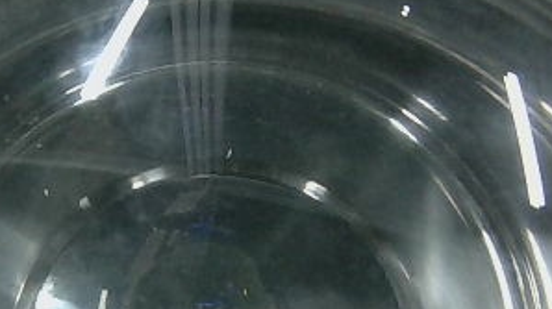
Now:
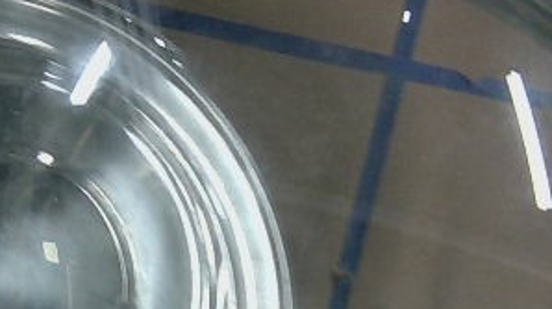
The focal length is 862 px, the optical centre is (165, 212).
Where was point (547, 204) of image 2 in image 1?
out of view
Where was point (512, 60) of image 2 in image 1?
out of view
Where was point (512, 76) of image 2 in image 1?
out of view
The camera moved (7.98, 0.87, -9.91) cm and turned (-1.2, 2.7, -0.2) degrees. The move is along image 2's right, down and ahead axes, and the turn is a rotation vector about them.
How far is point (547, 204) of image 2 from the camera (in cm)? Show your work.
In image 1: out of view, so can't triangulate
Estimated depth ≈ 42.9 cm
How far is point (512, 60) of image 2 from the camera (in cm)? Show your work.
In image 1: out of view, so can't triangulate
Estimated depth ≈ 42.2 cm
